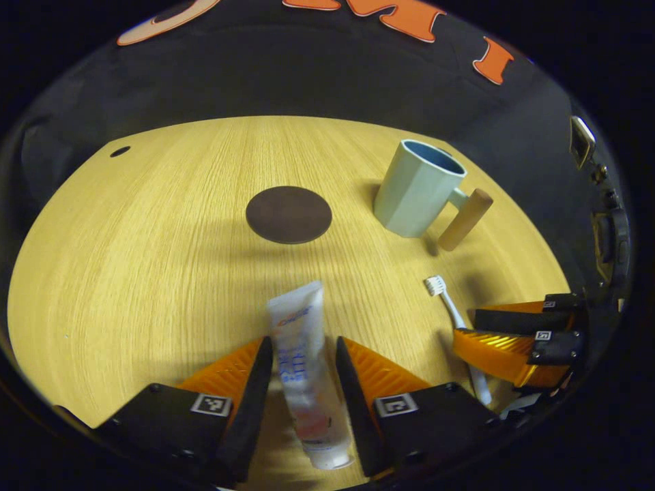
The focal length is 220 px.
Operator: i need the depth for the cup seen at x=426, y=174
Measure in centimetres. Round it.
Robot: Around 18 cm
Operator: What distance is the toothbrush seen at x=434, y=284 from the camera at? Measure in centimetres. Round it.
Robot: Around 21 cm
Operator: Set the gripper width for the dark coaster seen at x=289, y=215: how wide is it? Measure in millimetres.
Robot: Around 100 mm
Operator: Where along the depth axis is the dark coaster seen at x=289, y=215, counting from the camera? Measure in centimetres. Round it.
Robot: Around 25 cm
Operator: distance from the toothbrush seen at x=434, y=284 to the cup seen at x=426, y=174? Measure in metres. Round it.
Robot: Around 0.13 m
